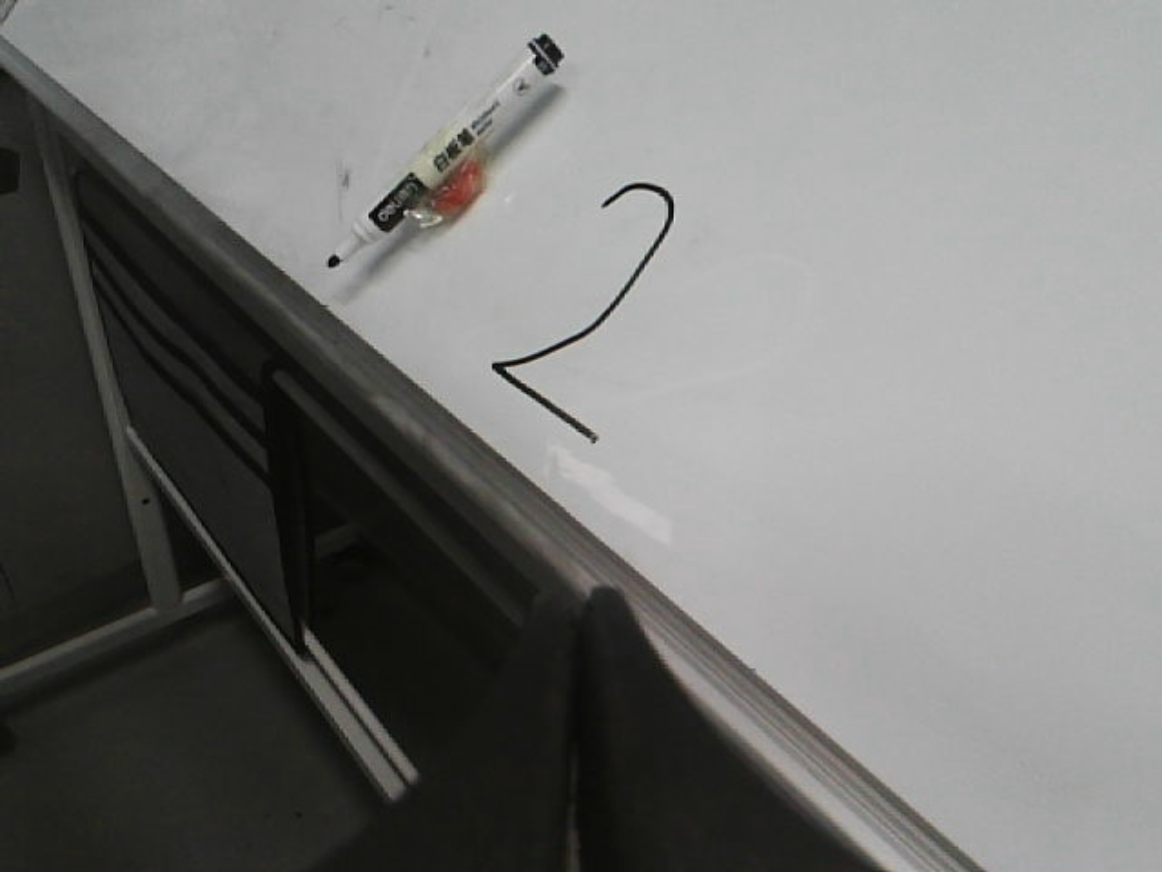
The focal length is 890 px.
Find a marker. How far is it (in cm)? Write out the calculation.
Position in the image: (491, 113)
Endpoints: (331, 265), (555, 45)
Span in pixels = √((555 − 331)² + (265 − 45)²) = 314 px
True span ≈ 14.5 cm
Distance from the camera = focal length × true span ÷ span in pixels = 890 × 14.5 ÷ 314 = 41.1 cm
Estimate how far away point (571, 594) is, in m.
0.292
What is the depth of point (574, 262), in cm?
35.0
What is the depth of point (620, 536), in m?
0.299
